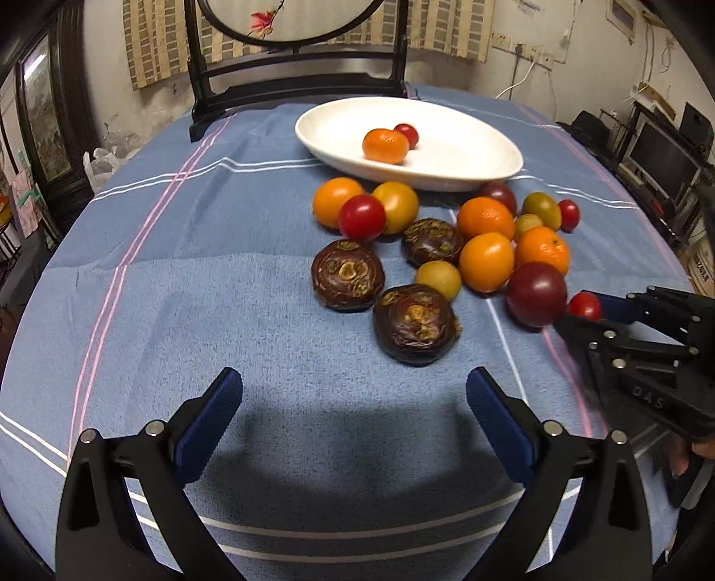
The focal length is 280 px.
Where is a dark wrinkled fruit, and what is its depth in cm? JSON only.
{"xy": [415, 323], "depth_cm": 12.8}
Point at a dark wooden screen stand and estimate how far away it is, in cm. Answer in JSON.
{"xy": [295, 85], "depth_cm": 35.7}
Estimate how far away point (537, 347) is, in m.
0.144
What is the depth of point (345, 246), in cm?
16.0
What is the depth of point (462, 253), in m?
0.162
